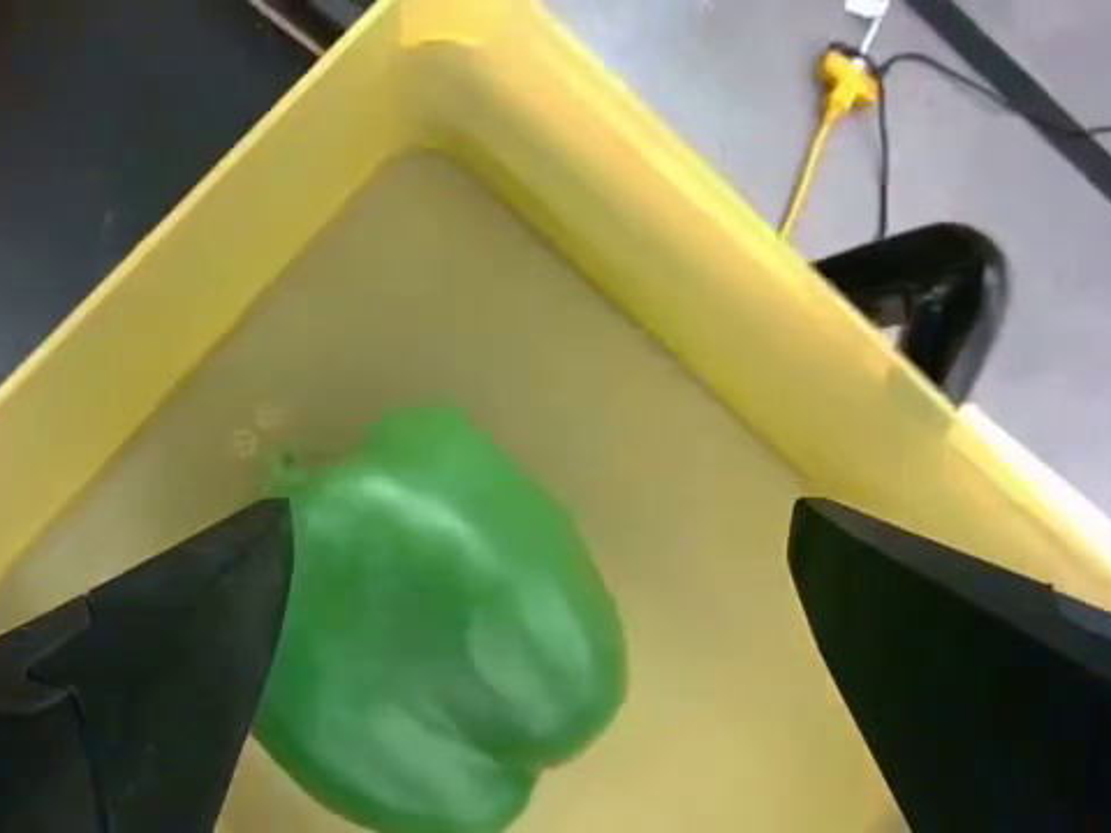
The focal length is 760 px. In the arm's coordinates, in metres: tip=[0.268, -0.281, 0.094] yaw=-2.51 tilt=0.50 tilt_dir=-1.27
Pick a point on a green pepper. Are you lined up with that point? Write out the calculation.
Green pepper: at (450, 669)
Going straight down, the gripper lands at: (522, 531)
Error right in the picture ≈ -0.013 m
Error up in the picture ≈ -0.023 m
Picture right, in the arm's axes = (cos(yaw), sin(yaw)) = (cos(-2.51), sin(-2.51)) = (-0.807, -0.590)
Picture up, in the arm's axes = (-sin(yaw), cos(yaw)) = (0.590, -0.807)
Move = error right * picture right + error up * picture up = -0.013 * (-0.807, -0.590) + (-0.023) * (0.590, -0.807) = (-0.003, 0.026) m
Target = tip + move = (0.268, -0.281) + (-0.003, 0.026) = (0.265, -0.255) m
Length of the move = sqrt((-0.003)^2 + 0.026^2) = 0.026 m
Lined up (within 0.02 m)? 0.026 >= 0.02, so no
